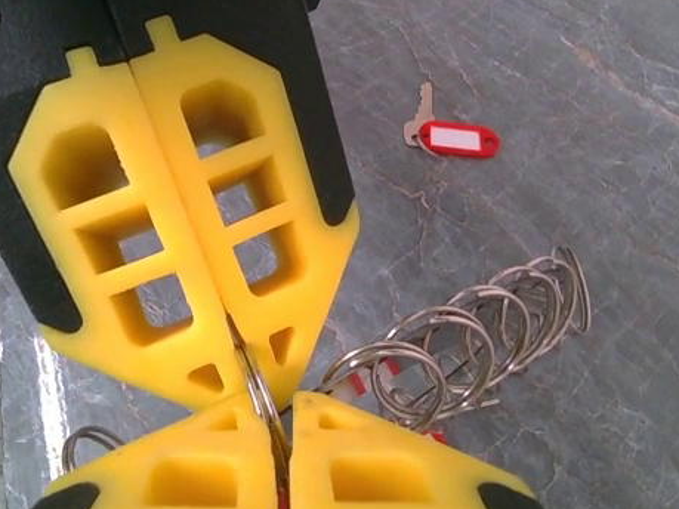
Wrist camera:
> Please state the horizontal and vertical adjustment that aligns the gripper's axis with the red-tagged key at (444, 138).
right 9.4 cm and down 4.4 cm
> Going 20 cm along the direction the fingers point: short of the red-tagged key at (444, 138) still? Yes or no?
yes
